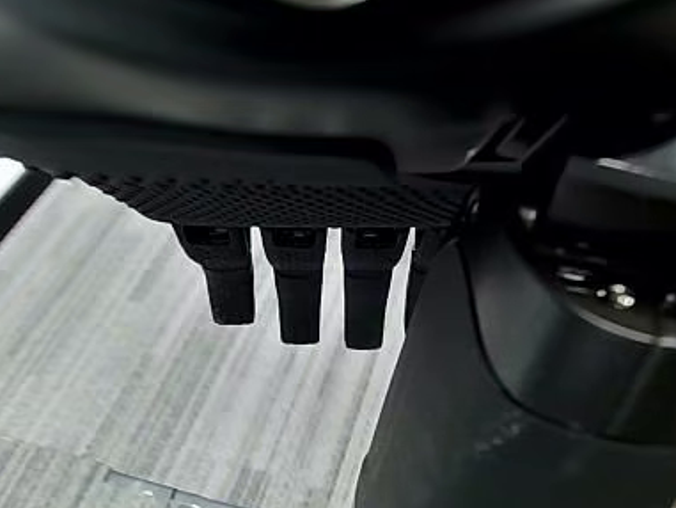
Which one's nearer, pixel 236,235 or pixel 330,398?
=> Looks like pixel 236,235.
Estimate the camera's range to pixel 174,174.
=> Close to 6.9 cm.
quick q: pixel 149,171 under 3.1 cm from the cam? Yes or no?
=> No
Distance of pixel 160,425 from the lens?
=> Depth: 53.3 cm.
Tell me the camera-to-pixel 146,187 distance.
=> About 7.5 cm from the camera.
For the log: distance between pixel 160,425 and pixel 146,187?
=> Straight line: 51.7 cm.
